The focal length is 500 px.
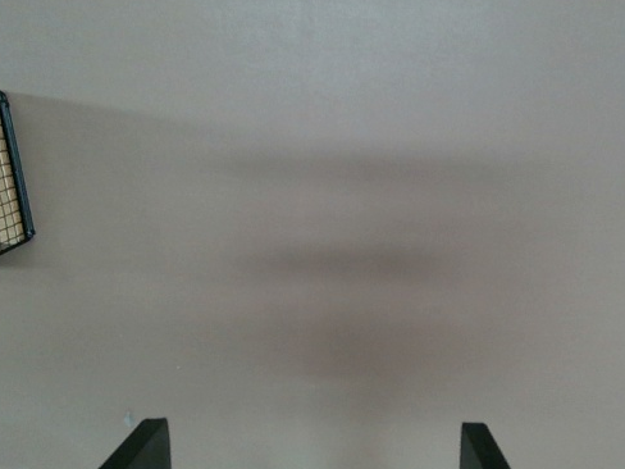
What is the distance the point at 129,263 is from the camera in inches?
22.87

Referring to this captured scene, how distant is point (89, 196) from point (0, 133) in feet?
0.332

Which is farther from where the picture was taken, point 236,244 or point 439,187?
point 236,244

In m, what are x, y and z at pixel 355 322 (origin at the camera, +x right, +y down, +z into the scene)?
(0.051, 0.104, 0.581)

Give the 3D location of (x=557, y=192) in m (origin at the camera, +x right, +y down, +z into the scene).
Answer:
(0.265, -0.045, 0.517)

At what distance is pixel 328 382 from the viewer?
2.000ft

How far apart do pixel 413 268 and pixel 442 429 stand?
9.08 inches

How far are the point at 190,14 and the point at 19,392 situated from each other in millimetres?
507

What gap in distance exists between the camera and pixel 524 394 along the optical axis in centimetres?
59.6

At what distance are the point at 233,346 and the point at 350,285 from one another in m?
0.163

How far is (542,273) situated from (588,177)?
11.7 centimetres

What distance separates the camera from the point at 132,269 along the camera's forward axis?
1.915ft

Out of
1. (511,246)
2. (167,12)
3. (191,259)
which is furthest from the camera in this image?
(191,259)

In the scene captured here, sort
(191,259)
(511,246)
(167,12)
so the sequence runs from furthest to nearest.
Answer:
(191,259)
(511,246)
(167,12)

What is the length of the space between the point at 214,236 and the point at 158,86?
16.4cm

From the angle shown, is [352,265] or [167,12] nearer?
[167,12]

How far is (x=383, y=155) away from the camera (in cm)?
52.0

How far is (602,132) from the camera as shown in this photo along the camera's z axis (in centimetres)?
49.5

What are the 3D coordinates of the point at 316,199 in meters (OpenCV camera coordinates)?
(0.006, -0.038, 0.539)

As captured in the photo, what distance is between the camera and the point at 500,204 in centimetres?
52.6

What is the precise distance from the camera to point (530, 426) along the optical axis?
0.609 meters

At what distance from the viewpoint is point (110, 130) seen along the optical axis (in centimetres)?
53.6

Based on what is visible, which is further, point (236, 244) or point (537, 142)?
point (236, 244)
